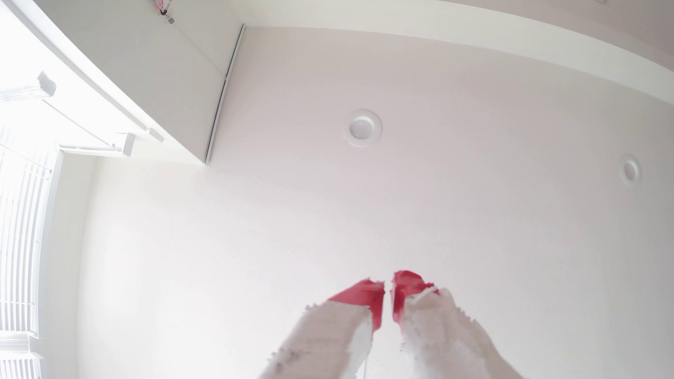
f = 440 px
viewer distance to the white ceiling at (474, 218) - 4.3 feet.
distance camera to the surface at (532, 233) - 4.2 feet.
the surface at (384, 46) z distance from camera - 4.8 feet.
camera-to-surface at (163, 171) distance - 4.7 feet.
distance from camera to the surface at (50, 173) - 4.2 feet.
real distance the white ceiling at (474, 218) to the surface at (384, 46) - 2.2 feet.
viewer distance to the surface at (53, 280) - 4.2 feet.
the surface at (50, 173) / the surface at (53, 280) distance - 1.4 feet.
